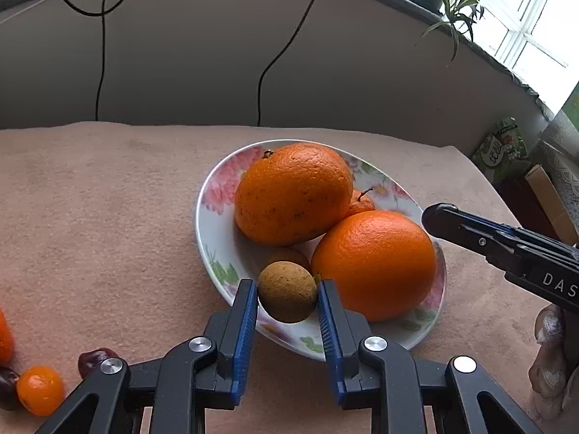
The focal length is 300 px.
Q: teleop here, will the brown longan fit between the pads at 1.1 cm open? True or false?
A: False
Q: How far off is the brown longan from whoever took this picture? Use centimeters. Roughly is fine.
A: 11
